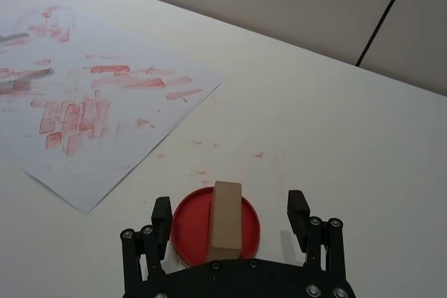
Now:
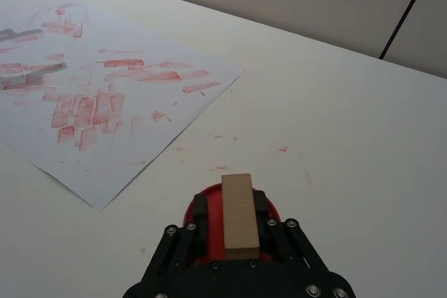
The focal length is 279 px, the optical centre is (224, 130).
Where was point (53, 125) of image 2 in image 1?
[41, 131]
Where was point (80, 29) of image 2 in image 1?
[67, 33]
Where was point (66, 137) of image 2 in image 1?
[53, 143]
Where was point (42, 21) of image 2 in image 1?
[29, 24]
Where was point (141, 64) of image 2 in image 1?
[127, 70]
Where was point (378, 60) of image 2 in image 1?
[355, 67]
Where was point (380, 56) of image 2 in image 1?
[357, 64]
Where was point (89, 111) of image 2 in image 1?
[76, 117]
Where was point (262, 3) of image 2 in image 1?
[246, 9]
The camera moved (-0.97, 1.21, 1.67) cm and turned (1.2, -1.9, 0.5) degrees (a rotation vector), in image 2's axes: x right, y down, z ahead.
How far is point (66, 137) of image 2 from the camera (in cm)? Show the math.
Same point in image 1: (53, 143)
Lens distortion: small
Corrected for the turn = (53, 143) rotated by (-1.2, 1.9, -0.5) degrees = (65, 150)
Parallax in y = 150 − 137 = 13 px
Pixels from centre = 150 − 130 = 20 px
Depth = (focal length × move down − pixels from centre × move ahead) ÷ parallax = (279 × 1.21 − 20 × 1.67) ÷ 13 = (337.59 − 33.4) ÷ 13 = 304.19 ÷ 13 = 23.4 cm
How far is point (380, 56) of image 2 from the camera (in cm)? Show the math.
Same point in image 1: (357, 64)
Lens distortion: small
Corrected for the turn = (357, 64) rotated by (-1.2, 1.9, -0.5) degrees = (367, 68)
Parallax in x = 367 − 380 = -13 px
Pixels from centre = 367 − 224 = 143 px
Depth = (focal length × move right − pixels from centre × move ahead) ÷ parallax = (279 × (-0.97) − 143 × 1.67) ÷ (-13) = (-270.63 − 238.81) ÷ (-13) = -509.44 ÷ (-13) = 39.2 cm
